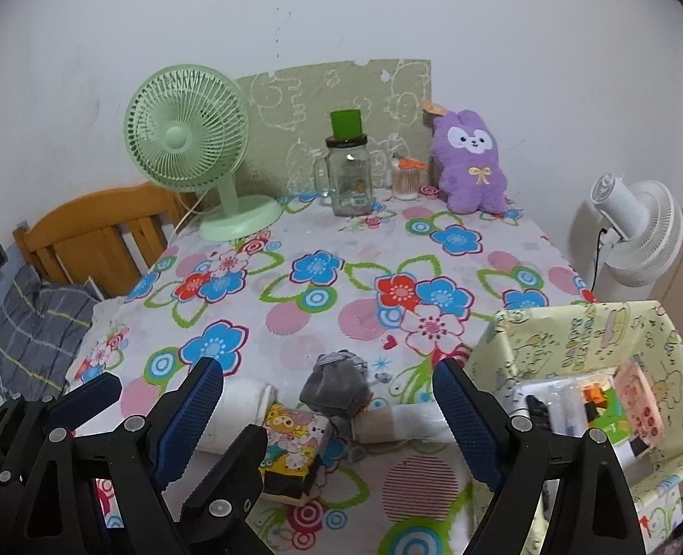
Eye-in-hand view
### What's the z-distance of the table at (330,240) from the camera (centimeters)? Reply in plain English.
47.3 cm, roughly.

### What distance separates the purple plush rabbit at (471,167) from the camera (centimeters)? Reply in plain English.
The camera is 47.5 cm from the purple plush rabbit at (471,167).

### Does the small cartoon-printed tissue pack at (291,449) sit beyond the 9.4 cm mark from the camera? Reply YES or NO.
YES

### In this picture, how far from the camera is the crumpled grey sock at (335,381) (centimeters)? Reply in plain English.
It's roughly 22.4 cm from the lens.

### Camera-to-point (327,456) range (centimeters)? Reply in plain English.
About 20.7 cm.

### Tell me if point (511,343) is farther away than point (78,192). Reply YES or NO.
NO

